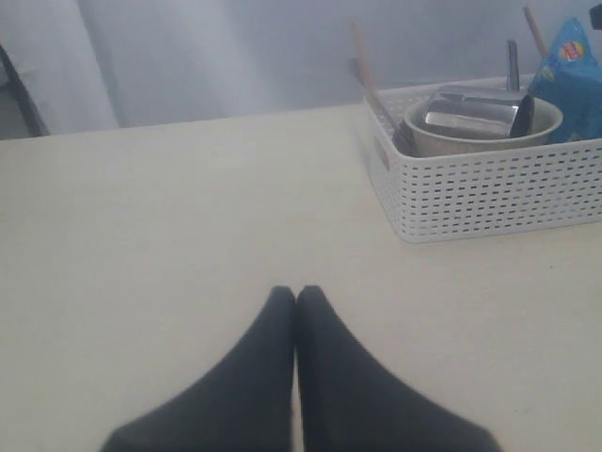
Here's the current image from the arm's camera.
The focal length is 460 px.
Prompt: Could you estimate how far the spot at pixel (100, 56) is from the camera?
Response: Approximately 693 mm

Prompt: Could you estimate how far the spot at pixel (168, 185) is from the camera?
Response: Approximately 531 mm

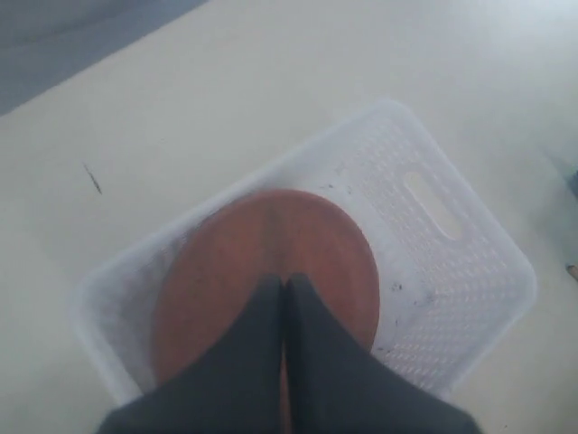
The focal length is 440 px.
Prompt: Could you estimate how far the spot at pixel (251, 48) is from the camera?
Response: Approximately 367 mm

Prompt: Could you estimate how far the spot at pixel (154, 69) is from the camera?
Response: Approximately 340 mm

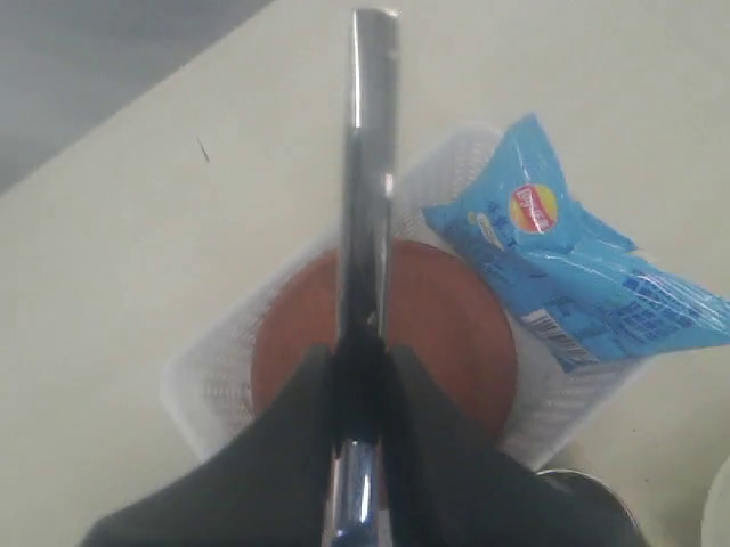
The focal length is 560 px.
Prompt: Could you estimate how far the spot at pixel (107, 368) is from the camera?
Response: Approximately 378 mm

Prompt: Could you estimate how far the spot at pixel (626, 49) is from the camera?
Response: Approximately 389 mm

